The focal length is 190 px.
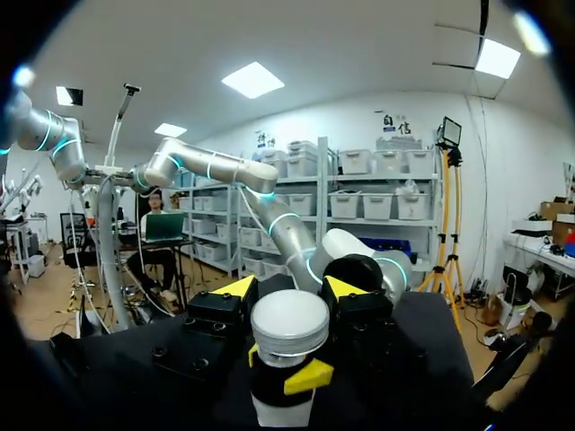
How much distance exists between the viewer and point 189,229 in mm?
3087

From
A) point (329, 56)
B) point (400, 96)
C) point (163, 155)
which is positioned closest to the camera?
point (163, 155)

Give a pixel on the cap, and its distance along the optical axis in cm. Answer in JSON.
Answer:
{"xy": [289, 328], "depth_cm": 7.3}

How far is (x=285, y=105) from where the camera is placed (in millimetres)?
2442

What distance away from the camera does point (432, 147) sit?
4.132 feet

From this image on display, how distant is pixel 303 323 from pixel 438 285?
176.1 centimetres

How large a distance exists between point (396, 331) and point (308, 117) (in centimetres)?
268.7

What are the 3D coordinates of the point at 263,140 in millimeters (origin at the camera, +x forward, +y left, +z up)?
(2744, 449, 1156)

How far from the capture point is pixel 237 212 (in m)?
2.164

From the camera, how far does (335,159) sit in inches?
79.03

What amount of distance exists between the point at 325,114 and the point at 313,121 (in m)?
0.200

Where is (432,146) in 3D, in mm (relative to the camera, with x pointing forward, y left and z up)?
(1253, -1234, 605)

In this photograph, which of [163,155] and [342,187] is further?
[342,187]

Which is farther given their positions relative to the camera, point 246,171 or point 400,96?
point 400,96

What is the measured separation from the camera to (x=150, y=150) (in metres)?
3.920

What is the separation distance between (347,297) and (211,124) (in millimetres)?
3750

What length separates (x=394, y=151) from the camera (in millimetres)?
1480

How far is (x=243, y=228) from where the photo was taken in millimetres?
2061
